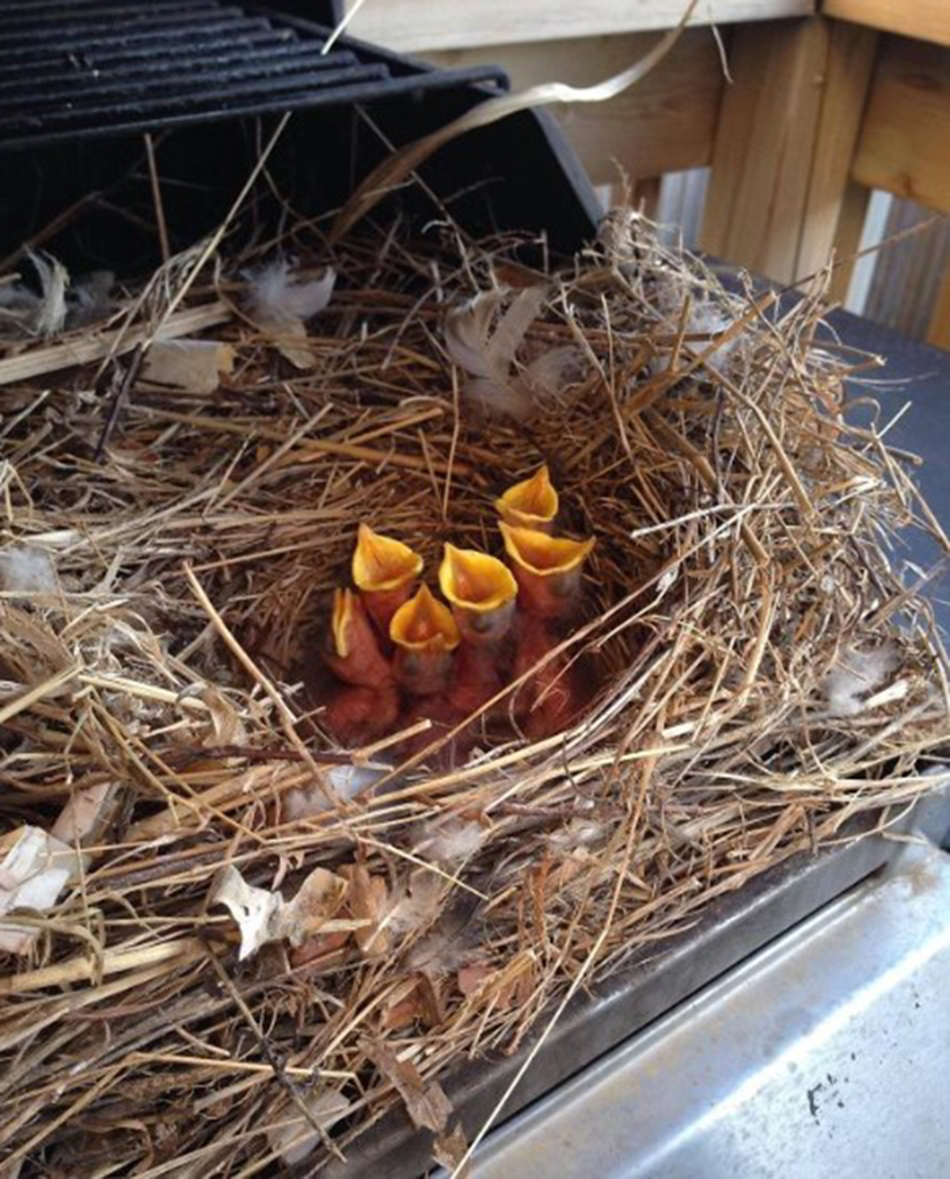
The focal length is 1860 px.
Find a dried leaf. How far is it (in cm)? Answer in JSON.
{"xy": [280, 912], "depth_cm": 49.4}
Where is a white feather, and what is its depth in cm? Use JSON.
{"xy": [493, 350], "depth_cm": 67.9}
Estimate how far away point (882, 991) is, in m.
0.590
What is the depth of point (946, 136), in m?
0.946
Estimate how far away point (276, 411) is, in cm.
70.5
